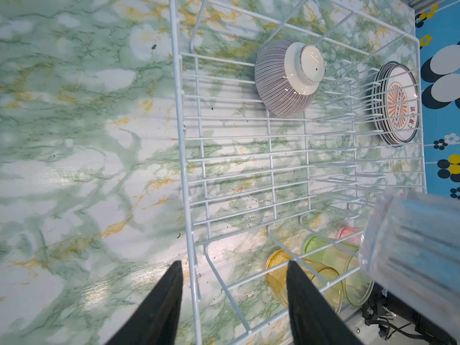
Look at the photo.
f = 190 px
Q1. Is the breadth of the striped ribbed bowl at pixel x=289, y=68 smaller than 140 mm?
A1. yep

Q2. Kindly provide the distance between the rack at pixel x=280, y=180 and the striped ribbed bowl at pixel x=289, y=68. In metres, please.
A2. about 0.170 m

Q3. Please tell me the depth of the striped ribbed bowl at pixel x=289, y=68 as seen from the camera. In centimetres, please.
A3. about 25.9 cm

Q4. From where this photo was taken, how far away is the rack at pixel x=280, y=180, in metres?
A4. about 0.343 m

